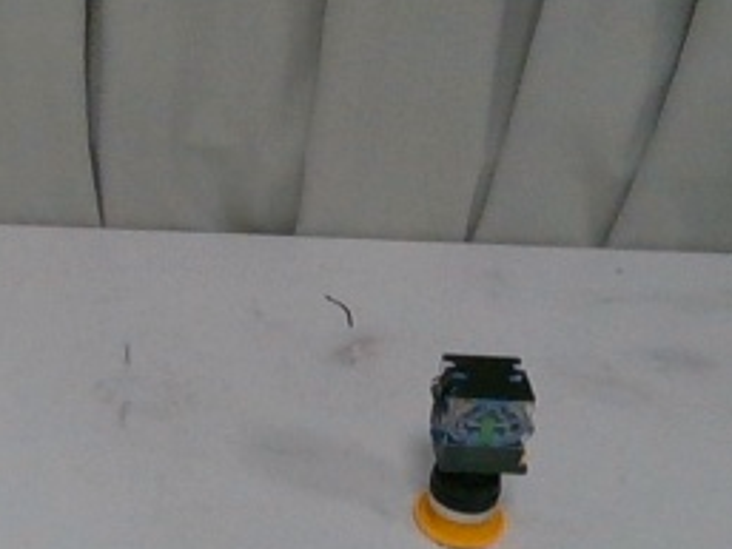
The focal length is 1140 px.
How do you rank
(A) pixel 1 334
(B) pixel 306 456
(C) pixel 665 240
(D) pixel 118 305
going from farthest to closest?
(C) pixel 665 240, (D) pixel 118 305, (A) pixel 1 334, (B) pixel 306 456

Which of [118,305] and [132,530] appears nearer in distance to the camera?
[132,530]

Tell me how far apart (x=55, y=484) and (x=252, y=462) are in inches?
3.54

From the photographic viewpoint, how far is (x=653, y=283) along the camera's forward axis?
71.1 cm

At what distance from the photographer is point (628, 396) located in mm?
601

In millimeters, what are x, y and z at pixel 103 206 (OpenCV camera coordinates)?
(-161, -42, 685)

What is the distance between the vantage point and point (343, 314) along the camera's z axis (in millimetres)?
637

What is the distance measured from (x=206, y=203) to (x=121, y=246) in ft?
0.19

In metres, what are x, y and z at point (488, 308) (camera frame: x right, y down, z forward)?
(0.068, 0.020, 0.662)

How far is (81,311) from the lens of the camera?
23.99 inches

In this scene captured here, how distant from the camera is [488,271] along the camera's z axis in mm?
700

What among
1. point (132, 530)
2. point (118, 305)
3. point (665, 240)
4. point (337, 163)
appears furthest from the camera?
point (665, 240)

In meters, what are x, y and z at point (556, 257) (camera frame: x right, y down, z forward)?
(0.116, -0.010, 0.728)

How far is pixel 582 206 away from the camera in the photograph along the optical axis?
0.72 meters

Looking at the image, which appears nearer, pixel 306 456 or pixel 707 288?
pixel 306 456

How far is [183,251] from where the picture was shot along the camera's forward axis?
680 millimetres

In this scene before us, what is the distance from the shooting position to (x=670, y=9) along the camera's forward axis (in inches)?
25.24

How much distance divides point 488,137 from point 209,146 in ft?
0.54

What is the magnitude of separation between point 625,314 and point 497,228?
9.7cm

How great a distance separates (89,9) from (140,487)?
27.4 centimetres

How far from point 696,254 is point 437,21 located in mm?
245

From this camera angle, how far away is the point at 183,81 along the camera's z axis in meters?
0.64

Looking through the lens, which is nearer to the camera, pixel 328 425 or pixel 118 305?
pixel 328 425
